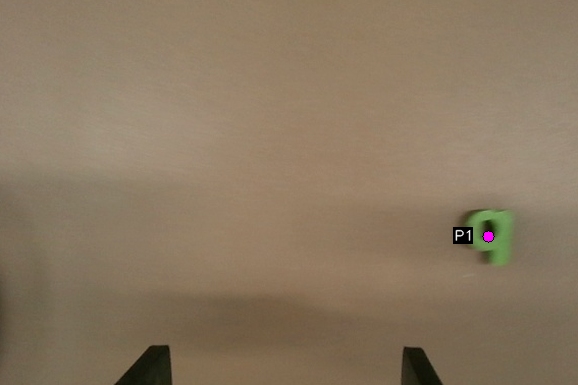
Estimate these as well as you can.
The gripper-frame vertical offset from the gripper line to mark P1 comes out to 4.6 centimeters up.
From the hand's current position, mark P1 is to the right.
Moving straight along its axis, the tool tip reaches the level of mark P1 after 7.3 centimeters.
